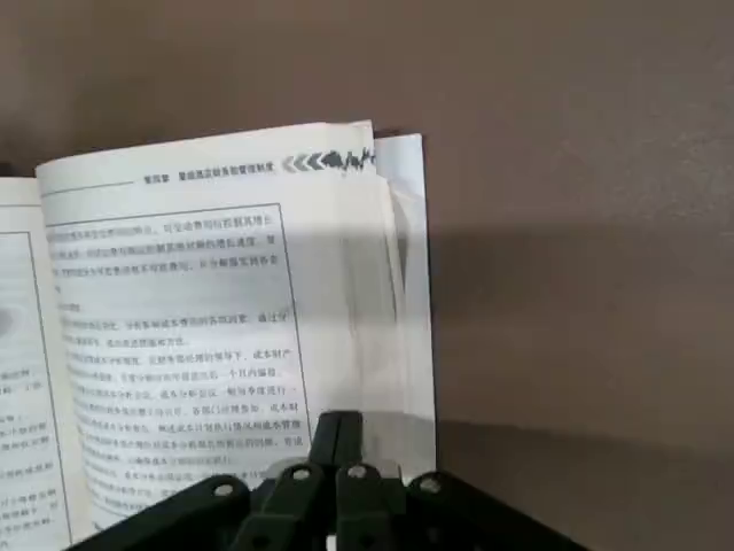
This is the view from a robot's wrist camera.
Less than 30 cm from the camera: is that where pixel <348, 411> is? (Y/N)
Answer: Y
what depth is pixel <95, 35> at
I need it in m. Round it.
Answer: 0.19 m
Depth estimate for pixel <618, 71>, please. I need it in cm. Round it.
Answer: 12 cm
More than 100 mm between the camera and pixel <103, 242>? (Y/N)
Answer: Y
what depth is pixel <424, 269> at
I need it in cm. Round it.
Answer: 15 cm
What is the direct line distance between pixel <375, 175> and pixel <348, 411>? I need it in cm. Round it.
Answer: 8 cm
